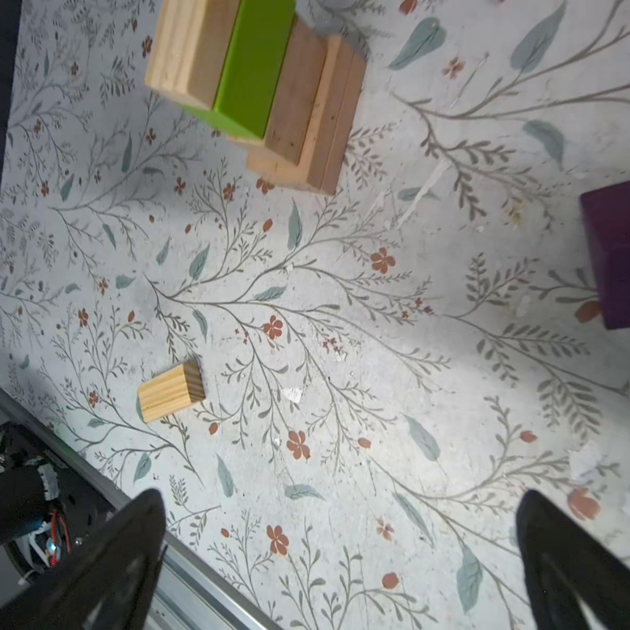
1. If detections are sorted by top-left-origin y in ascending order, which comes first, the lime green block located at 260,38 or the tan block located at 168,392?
The lime green block.
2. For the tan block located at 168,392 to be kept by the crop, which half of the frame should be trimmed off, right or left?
Right.
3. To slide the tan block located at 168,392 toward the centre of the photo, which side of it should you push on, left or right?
Left.
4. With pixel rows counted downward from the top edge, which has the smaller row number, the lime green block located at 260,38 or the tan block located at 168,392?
The lime green block.
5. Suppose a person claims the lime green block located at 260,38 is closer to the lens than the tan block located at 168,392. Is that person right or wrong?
Right.
